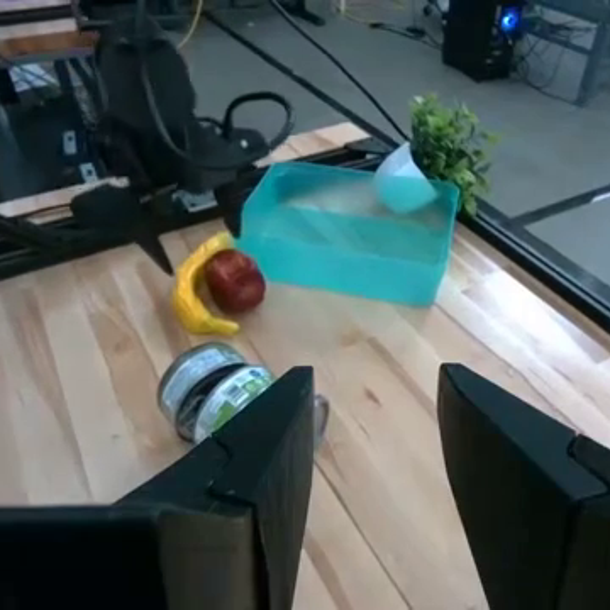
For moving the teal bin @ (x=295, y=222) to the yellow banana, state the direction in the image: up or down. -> down
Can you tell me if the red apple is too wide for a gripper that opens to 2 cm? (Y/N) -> Y
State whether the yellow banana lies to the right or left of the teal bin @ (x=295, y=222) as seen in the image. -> left
